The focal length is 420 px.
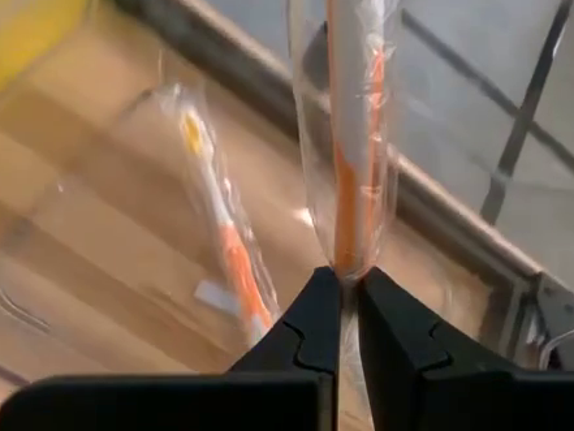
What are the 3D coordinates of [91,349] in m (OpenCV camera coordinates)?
(-0.086, 0.059, 0.193)

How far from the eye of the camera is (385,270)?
0.25 m

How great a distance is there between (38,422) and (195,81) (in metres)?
0.23

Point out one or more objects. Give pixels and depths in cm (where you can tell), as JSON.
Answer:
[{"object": "orange toothbrush", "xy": [341, 251], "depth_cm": 9.8}, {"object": "clear bin", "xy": [42, 257]}]

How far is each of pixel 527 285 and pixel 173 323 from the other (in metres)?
0.22

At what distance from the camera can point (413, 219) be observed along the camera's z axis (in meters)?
0.26

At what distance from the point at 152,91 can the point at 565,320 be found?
0.941 feet

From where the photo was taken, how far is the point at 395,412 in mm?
68

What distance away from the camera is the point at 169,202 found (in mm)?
222

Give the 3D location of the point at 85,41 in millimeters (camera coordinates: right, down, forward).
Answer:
(-110, -96, 236)

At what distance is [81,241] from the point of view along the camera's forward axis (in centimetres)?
20.5

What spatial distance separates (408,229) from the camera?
263 mm

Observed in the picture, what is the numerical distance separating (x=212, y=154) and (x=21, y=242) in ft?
0.32

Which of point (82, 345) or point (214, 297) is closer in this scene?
point (82, 345)

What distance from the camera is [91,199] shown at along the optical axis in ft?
0.69

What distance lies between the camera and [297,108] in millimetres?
243

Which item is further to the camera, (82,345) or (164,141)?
(164,141)

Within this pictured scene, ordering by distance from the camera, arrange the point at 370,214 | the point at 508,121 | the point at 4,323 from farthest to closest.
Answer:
the point at 508,121 → the point at 4,323 → the point at 370,214
